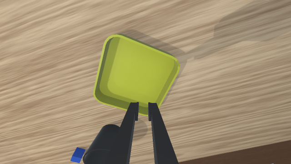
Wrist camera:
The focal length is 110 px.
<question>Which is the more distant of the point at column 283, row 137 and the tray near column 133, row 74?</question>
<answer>The point at column 283, row 137.</answer>
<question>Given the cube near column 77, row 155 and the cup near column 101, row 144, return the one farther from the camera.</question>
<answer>The cube.</answer>
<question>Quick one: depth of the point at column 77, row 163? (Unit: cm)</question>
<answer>36.9 centimeters.</answer>
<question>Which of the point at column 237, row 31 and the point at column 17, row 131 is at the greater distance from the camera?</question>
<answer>The point at column 17, row 131.</answer>
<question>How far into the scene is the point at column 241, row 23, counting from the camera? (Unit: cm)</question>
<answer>20.0 centimeters.</answer>
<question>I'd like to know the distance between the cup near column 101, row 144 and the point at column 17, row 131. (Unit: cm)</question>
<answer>26.1 centimeters.</answer>
